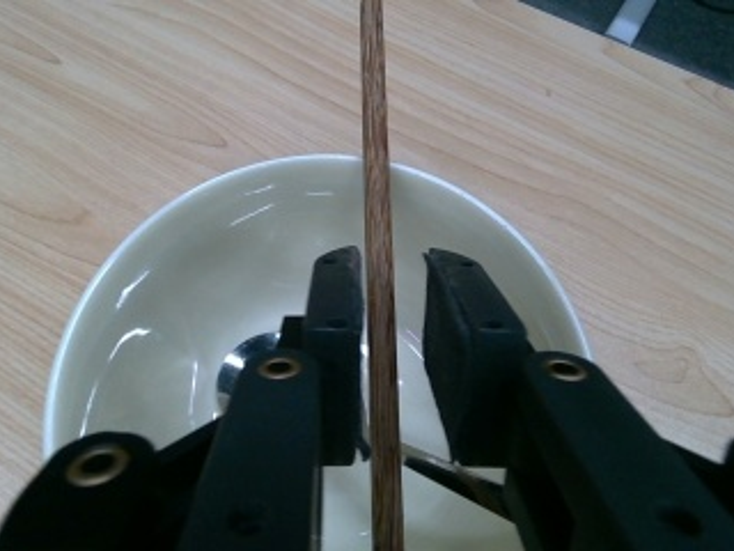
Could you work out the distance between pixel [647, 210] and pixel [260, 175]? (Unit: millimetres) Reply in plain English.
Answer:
Best guess: 181 mm.
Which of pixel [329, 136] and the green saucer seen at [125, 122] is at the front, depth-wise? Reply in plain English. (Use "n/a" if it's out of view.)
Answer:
n/a
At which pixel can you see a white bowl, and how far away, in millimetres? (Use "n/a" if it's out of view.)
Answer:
[154, 299], 133 mm
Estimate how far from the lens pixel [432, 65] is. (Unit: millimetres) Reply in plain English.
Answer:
It's about 258 mm away.
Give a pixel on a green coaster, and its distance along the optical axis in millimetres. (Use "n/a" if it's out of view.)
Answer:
n/a
